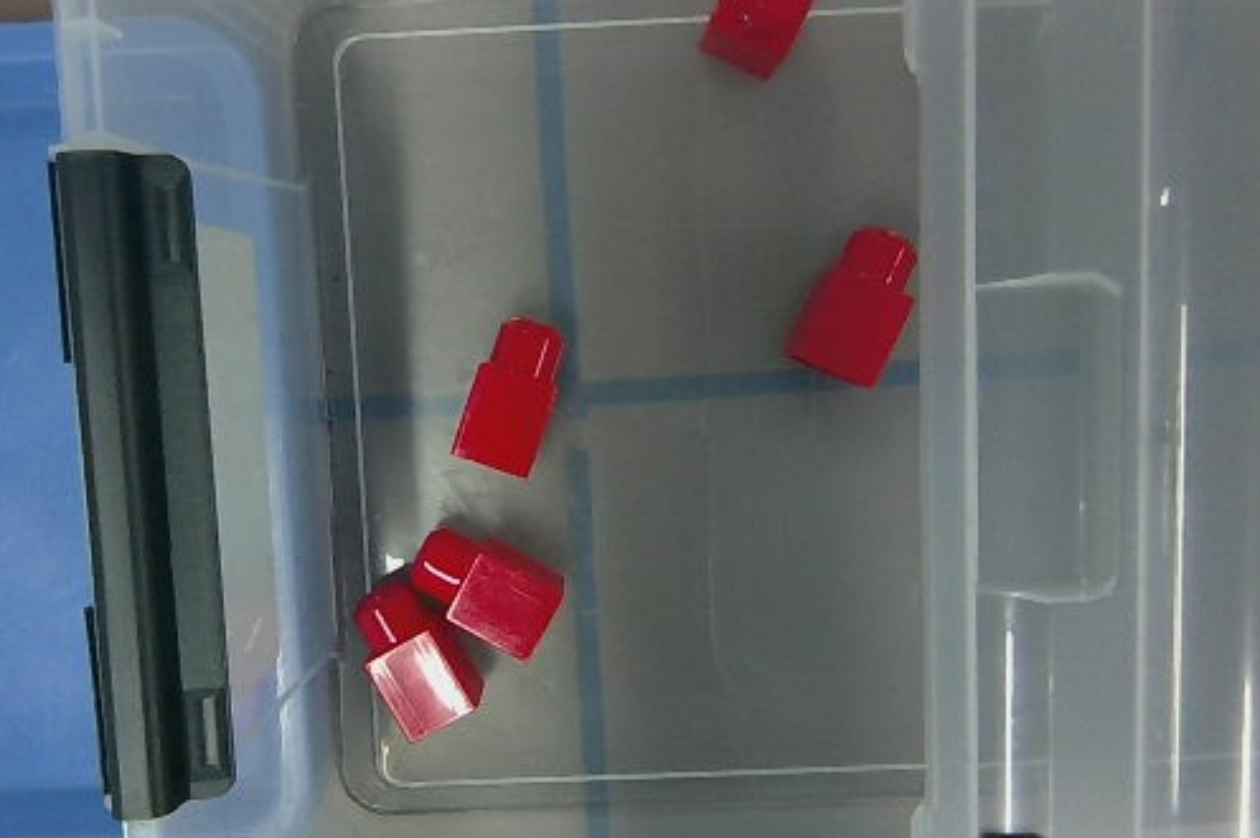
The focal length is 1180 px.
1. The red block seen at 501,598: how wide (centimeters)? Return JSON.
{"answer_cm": 3.6}
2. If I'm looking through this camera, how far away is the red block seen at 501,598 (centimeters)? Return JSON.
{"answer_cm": 44.4}
